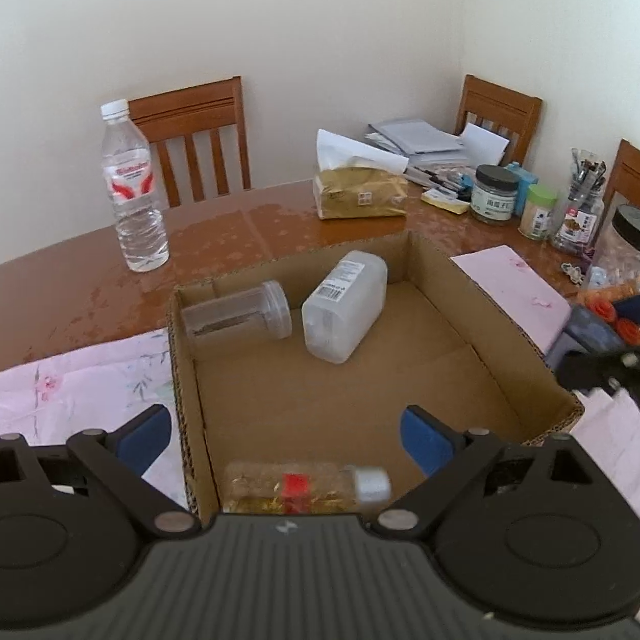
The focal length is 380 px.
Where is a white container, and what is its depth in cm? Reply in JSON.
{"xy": [345, 304], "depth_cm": 28.8}
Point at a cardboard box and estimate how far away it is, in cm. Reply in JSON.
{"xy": [442, 348], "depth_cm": 32.4}
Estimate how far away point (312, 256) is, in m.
0.347
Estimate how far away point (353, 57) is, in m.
1.071
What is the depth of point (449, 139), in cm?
112.0
